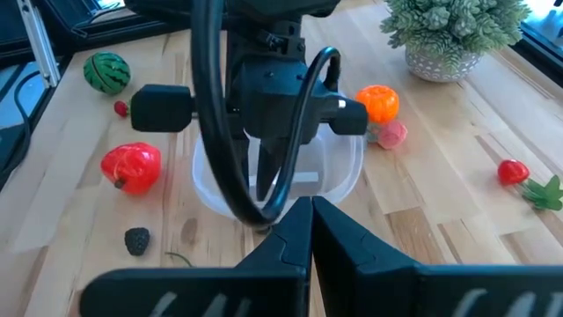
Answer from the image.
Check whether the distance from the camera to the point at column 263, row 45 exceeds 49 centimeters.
no

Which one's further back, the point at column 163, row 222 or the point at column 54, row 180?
the point at column 54, row 180

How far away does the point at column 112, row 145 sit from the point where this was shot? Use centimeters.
about 39.4 centimeters

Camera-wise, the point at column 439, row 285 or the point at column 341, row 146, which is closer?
the point at column 439, row 285

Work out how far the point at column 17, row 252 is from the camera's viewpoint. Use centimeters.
about 30.7 centimeters

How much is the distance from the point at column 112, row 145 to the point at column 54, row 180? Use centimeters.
about 8.0 centimeters

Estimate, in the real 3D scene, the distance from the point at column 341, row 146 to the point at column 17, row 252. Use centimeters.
about 36.4 centimeters

